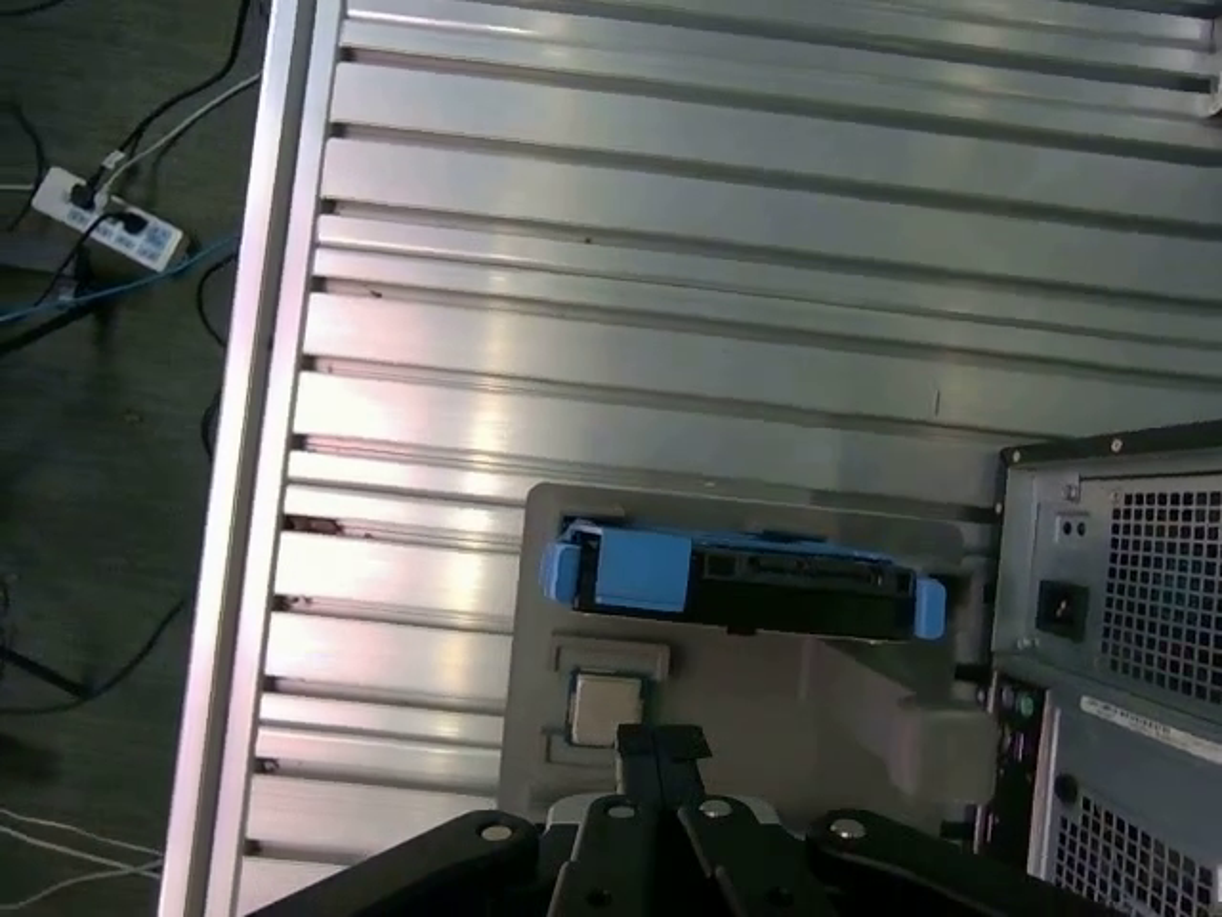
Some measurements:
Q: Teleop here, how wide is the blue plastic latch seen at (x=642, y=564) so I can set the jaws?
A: 26 millimetres
